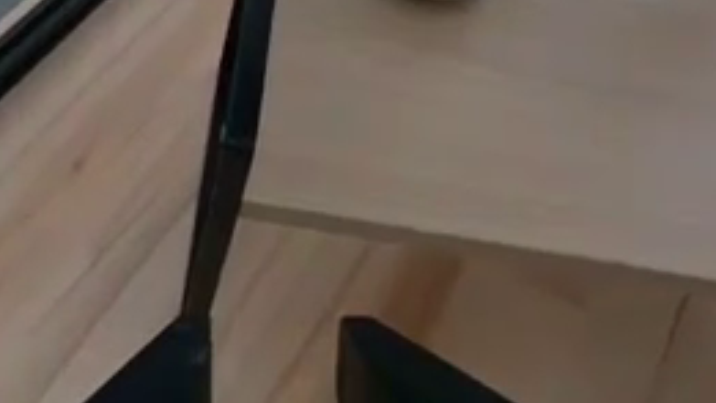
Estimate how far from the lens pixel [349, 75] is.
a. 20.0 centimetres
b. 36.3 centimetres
b
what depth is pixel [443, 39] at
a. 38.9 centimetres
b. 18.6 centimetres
a
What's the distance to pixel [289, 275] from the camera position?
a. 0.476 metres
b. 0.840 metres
a
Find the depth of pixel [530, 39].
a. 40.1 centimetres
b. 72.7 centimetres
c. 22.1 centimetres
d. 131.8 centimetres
a
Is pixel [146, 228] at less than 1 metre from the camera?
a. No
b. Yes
b
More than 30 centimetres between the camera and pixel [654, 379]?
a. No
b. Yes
b
